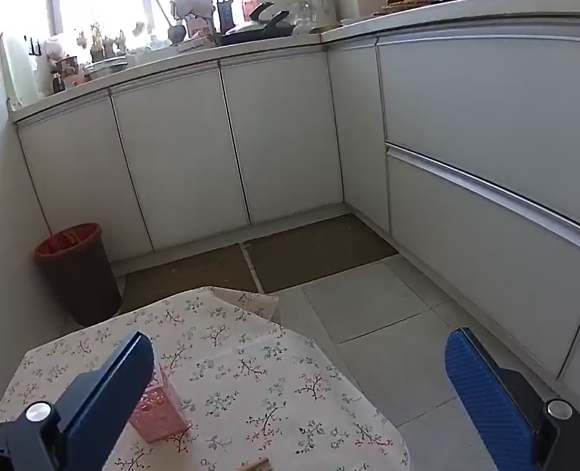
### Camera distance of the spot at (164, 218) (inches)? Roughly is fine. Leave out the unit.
53

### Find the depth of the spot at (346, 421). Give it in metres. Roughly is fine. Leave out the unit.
0.42

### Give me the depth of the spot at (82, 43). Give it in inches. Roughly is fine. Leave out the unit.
56

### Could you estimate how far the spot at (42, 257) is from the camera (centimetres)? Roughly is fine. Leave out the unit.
98

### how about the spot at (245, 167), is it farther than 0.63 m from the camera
Yes.

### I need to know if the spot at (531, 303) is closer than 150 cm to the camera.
Yes.

